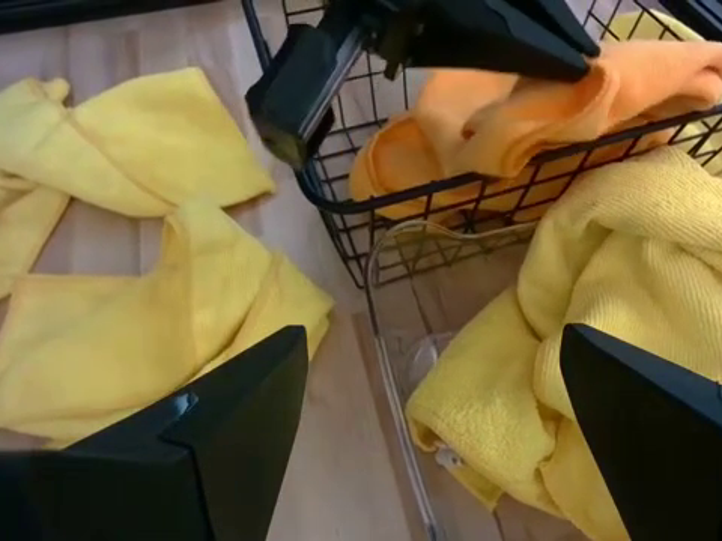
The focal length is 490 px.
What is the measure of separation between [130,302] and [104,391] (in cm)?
5.0

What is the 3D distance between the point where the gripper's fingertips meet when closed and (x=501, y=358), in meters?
0.13

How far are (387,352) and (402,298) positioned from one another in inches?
1.54

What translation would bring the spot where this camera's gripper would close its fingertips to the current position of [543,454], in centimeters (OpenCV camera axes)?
(5.7, 5.9, 9.1)

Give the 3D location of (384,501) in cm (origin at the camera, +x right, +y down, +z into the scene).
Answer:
(1.3, 12.2, 25.8)

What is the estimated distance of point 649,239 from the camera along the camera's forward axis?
8.28 inches

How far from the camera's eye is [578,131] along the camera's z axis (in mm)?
199

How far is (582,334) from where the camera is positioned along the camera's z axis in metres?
0.10

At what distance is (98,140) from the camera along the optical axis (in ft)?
1.26

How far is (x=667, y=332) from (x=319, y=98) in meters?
0.17

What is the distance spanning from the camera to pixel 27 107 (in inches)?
15.76

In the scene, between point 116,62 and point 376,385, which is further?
point 116,62

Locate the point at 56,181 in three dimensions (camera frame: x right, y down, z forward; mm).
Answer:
(-216, -64, 366)

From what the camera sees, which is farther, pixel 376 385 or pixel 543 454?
pixel 376 385

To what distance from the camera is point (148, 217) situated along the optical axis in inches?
14.71

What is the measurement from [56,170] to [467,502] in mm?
353

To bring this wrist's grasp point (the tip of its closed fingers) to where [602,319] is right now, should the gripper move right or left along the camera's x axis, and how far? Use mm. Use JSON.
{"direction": "right", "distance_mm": 87}

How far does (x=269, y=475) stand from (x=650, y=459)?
0.205ft

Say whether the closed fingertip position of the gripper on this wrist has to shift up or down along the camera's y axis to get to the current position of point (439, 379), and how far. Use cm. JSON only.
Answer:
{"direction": "down", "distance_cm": 3.2}

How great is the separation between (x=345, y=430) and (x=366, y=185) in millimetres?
161

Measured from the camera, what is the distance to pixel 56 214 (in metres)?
0.38

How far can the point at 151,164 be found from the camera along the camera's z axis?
0.38 meters

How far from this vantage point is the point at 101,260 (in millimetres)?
357

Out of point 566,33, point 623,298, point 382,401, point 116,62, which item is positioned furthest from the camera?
point 116,62

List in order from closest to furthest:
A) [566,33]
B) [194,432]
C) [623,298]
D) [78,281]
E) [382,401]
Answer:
[194,432], [566,33], [623,298], [382,401], [78,281]

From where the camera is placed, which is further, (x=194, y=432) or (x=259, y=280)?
(x=259, y=280)

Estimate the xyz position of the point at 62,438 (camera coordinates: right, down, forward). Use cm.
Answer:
(-16.1, 9.1, 27.8)
